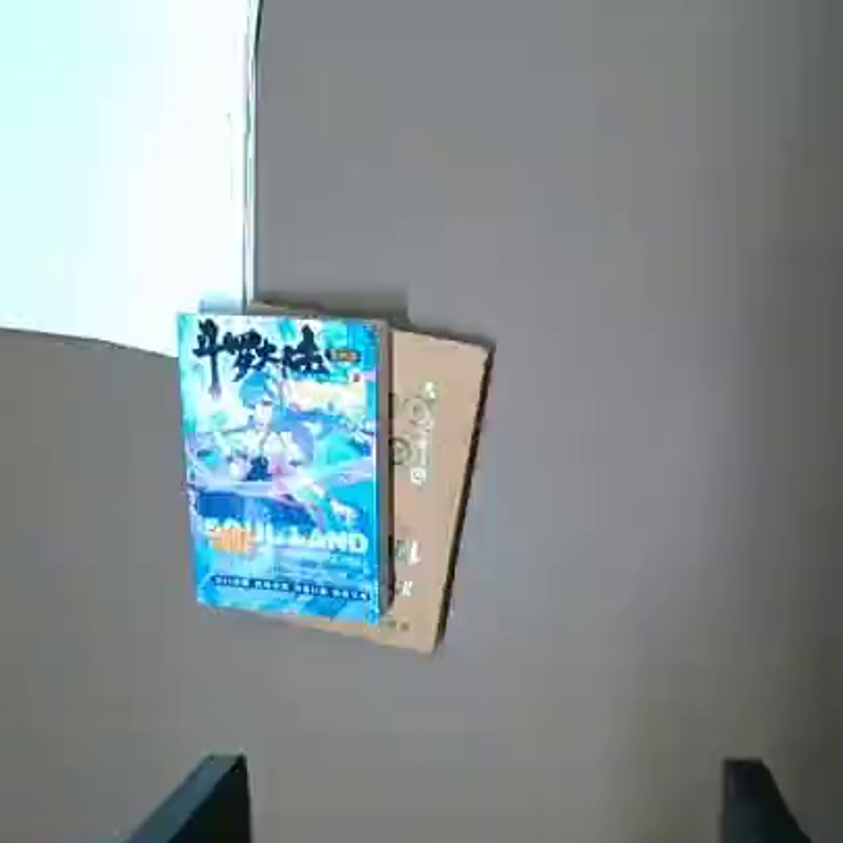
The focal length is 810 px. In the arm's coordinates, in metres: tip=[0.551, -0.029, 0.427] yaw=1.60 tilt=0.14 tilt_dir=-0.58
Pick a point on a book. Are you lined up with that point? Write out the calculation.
Book: at (283, 393)
Going straight down, the gripper lands at: (579, 436)
Error right in the image ≈ -0.198 m
Error up in the image ≈ 0.035 m
Image right, in the arm's axes = (cos(yaw), sin(yaw)) = (cos(1.60), sin(1.60)) = (-0.029, 1.000)
Image up, in the arm's axes = (-sin(yaw), cos(yaw)) = (-1.000, -0.029)
Move = error right × image right + error up × image up = -0.198 × (-0.029, 1.000) + 0.035 × (-1.000, -0.029) = (-0.029, -0.199) m
Target = tip + move = (0.551, -0.029) + (-0.029, -0.199) = (0.522, -0.228) m
Distance to move = √((-0.029)² + (-0.199)²) = 0.201 m
Lined up (within 0.02 m)? 0.201 ≥ 0.02, so no
